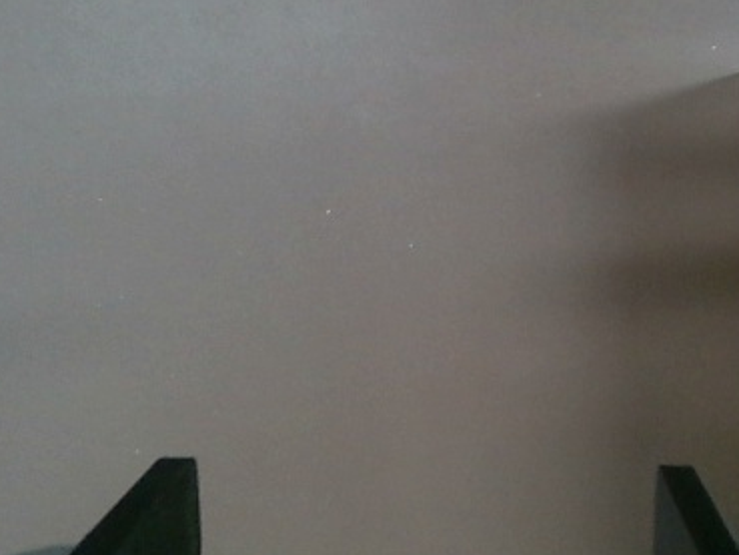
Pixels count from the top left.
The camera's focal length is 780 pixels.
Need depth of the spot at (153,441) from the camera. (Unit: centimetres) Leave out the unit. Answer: 65.4
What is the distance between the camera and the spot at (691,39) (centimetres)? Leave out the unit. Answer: 50.8
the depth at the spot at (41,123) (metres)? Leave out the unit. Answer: 0.600
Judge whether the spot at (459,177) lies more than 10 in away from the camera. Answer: Yes.
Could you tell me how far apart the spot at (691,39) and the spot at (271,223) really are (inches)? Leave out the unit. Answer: 13.1
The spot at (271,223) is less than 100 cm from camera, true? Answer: Yes.
